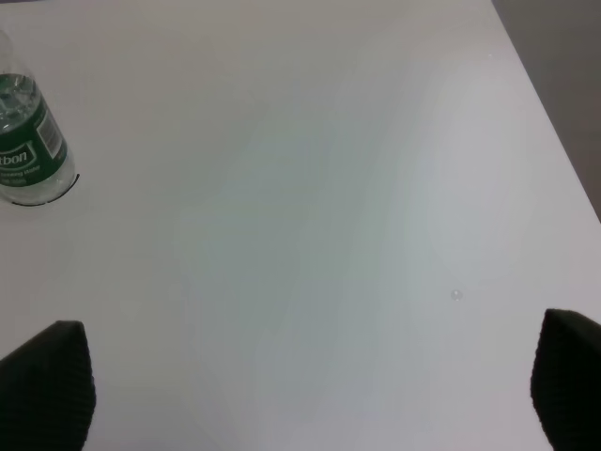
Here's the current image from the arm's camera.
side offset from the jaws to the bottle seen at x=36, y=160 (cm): left: 19
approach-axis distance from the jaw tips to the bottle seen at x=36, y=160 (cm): 29
